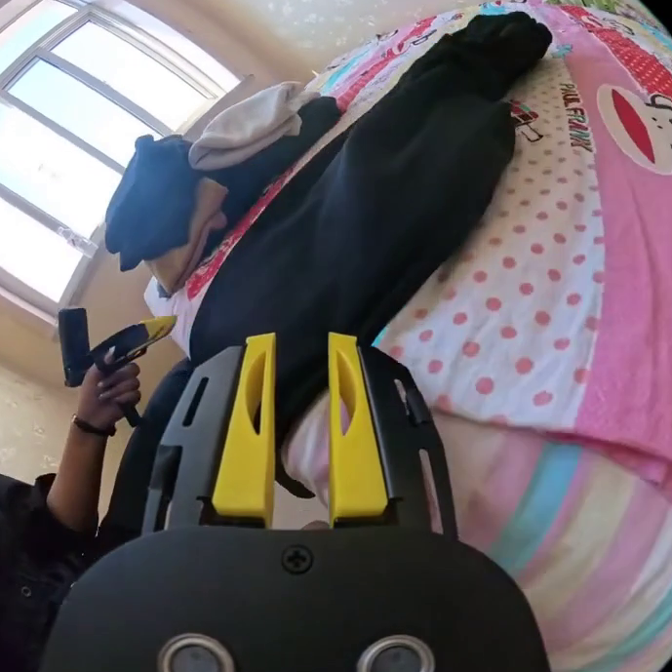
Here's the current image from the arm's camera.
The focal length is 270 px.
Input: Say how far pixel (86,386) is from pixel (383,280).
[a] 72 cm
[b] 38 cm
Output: b
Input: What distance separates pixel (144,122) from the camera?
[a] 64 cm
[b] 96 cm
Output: b
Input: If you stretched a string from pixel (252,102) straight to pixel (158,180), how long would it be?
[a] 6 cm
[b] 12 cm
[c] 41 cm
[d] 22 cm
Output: d
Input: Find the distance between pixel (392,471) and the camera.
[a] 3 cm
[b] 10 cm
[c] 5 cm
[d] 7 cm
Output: d
